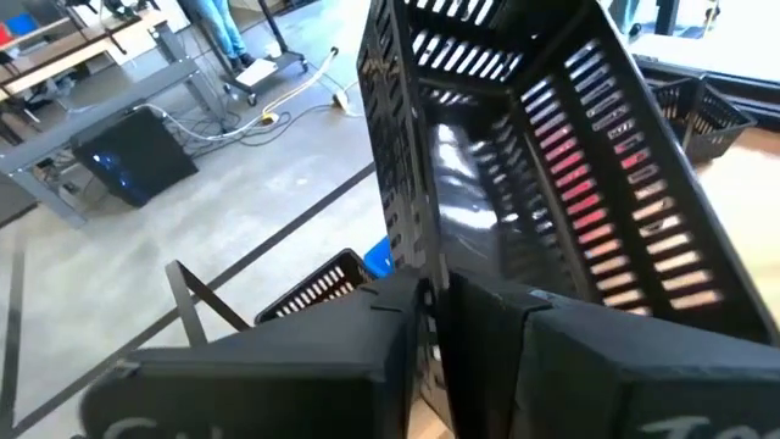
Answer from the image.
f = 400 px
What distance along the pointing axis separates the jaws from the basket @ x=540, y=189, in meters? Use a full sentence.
Along where the gripper points, the separation between its tips and the basket @ x=540, y=189 is 0.132 m.
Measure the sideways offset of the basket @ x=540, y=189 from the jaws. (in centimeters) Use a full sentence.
Relative to the jaws, the side-to-side position of the basket @ x=540, y=189 is 7.8 cm right.
